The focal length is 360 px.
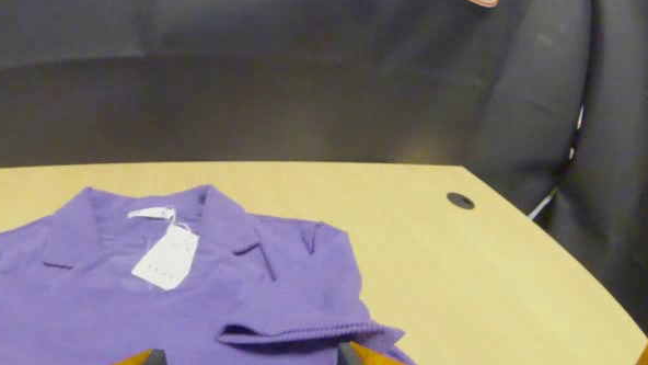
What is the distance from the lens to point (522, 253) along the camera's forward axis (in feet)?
1.592

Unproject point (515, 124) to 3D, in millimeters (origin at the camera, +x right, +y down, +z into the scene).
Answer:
(452, -157, 723)

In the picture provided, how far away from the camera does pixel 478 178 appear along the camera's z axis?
79.1 centimetres

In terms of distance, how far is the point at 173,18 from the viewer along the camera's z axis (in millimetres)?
430

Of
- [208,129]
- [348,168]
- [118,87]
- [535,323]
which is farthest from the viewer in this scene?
[348,168]

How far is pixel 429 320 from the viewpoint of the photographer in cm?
32.8

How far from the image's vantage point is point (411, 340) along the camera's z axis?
0.300 metres

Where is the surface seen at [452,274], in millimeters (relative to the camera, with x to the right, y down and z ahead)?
(167, 125, 408)

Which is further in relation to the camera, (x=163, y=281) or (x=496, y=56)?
(x=496, y=56)

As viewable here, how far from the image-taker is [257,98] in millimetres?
546

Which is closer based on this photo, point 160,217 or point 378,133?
point 160,217

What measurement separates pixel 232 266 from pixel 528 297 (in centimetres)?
38.2

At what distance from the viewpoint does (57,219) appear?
31.7cm

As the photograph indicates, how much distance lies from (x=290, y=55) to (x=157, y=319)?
0.465 m

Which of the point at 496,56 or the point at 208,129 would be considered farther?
the point at 496,56

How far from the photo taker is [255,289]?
0.951 feet

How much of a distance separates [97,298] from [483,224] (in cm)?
55.9

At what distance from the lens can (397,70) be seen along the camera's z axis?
59.8cm

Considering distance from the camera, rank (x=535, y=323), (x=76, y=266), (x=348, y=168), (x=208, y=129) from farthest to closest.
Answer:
(x=348, y=168), (x=208, y=129), (x=535, y=323), (x=76, y=266)

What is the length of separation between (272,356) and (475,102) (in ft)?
2.250

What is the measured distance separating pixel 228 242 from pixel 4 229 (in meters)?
0.295

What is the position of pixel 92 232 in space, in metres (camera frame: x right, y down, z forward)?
(-0.251, 0.060, 0.318)

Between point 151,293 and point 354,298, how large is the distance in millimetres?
190
